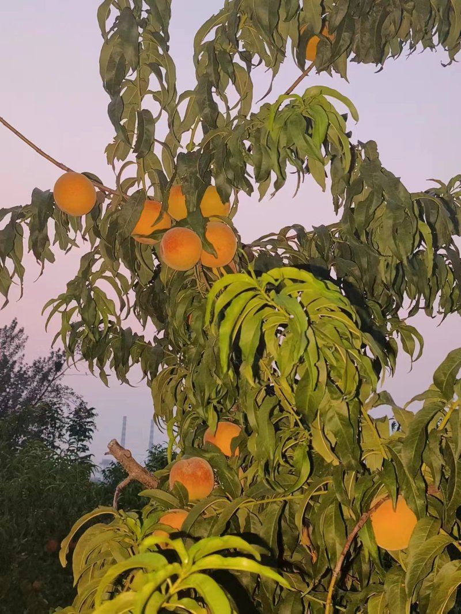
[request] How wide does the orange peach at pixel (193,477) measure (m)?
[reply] Side to side, the width of the orange peach at pixel (193,477) is about 0.062 m.
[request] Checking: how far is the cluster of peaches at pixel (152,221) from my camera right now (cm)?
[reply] The distance from the camera to the cluster of peaches at pixel (152,221) is 178.5 cm.
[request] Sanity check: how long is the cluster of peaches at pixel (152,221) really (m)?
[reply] Measured end to end, the cluster of peaches at pixel (152,221) is approximately 0.353 m.
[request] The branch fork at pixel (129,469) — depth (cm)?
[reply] Along the camera's viewing axis, the branch fork at pixel (129,469) is 171.0 cm out.
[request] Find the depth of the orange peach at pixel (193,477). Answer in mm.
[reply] Relative to the camera, the orange peach at pixel (193,477) sits at a depth of 1720 mm.
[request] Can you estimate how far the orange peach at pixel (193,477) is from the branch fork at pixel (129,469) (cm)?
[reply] In the real scene, the branch fork at pixel (129,469) and the orange peach at pixel (193,477) are separated by 11.5 cm, point to point.
